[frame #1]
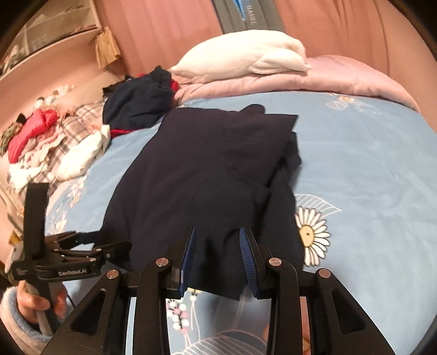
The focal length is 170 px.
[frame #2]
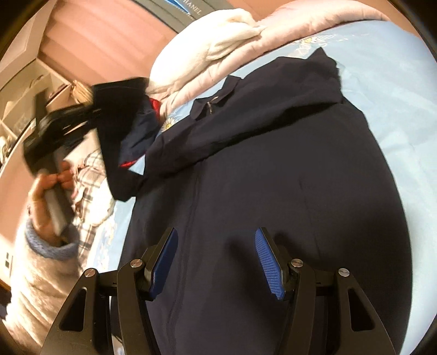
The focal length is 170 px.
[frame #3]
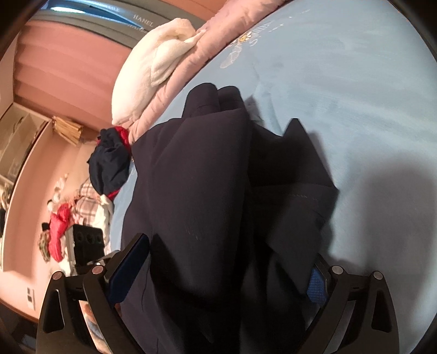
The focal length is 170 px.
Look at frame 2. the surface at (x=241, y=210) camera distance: 18 centimetres.
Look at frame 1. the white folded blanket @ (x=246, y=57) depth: 43 centimetres.
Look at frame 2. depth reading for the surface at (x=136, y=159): 69 centimetres.
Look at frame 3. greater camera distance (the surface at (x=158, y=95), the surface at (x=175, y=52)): The surface at (x=158, y=95).
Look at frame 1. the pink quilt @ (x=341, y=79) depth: 35 centimetres.
